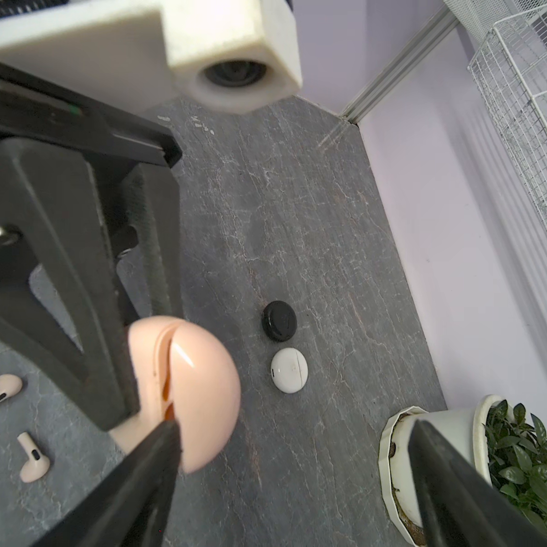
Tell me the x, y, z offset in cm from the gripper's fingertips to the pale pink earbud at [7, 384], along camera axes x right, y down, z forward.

(-21.4, 3.3, 13.5)

